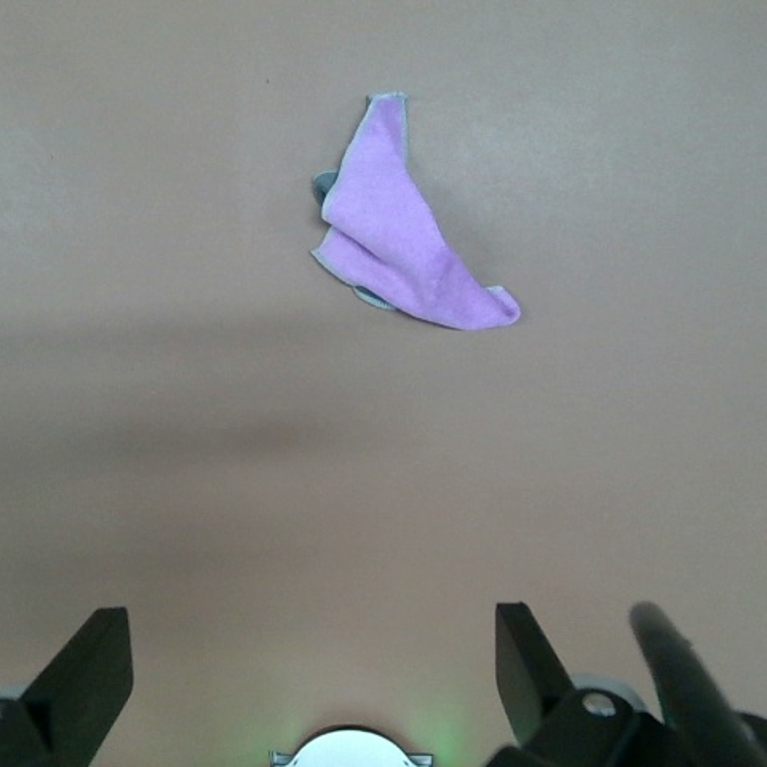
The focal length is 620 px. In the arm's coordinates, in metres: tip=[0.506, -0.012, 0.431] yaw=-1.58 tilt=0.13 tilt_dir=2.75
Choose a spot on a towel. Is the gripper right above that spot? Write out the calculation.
Towel: at (401, 222)
Spot straight below the gripper: (361, 339)
Gap right in the picture: about 0.036 m
Gap up in the picture: about 0.105 m
Picture right, in the arm's axes = (cos(yaw), sin(yaw)) = (cos(-1.58), sin(-1.58)) = (-0.009, -1.000)
Picture up, in the arm's axes = (-sin(yaw), cos(yaw)) = (1.000, -0.009)
Move = gap right * picture right + gap up * picture up = 0.036 * (-0.009, -1.000) + 0.105 * (1.000, -0.009) = (0.105, -0.037) m
Goal = tip + move = (0.506, -0.012) + (0.105, -0.037) = (0.611, -0.049) m
Distance to move = sqrt(0.105^2 + (-0.037)^2) = 0.111 m
Lined up (within 0.02 m)? 0.111 >= 0.02, so no
